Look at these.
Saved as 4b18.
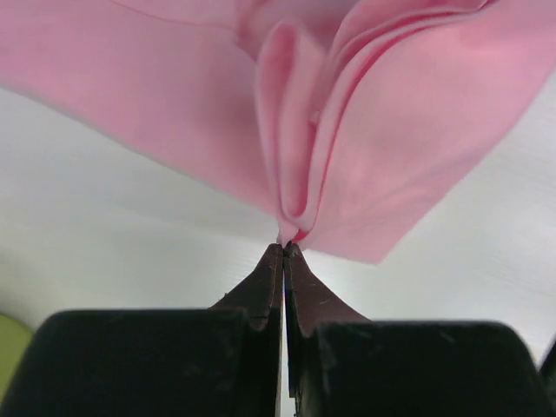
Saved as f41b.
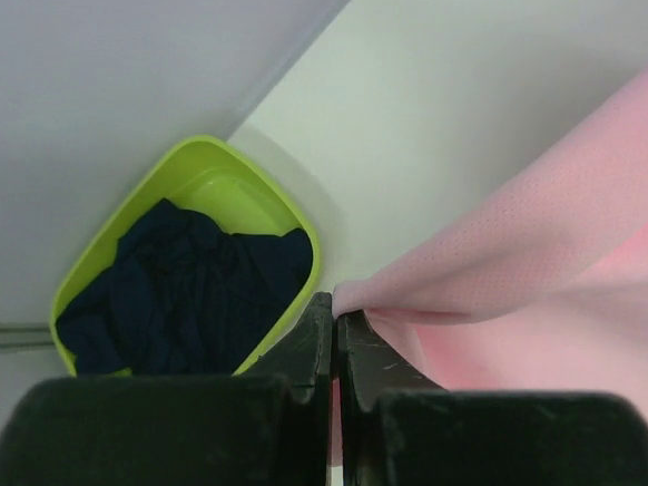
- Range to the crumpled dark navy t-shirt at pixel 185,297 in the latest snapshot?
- 597 millimeters
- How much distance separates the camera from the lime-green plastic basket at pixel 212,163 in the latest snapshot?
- 604 millimeters
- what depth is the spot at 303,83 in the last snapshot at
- 616 millimeters
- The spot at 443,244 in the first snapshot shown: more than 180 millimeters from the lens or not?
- yes
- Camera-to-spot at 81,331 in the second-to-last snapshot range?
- 33 millimeters
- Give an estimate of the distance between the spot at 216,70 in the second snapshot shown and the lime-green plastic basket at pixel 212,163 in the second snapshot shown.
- 120 millimeters
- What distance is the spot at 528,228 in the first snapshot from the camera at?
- 290 millimeters
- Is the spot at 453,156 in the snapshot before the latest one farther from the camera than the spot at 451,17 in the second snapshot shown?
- no
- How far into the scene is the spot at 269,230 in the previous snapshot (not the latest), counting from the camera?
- 281 millimeters
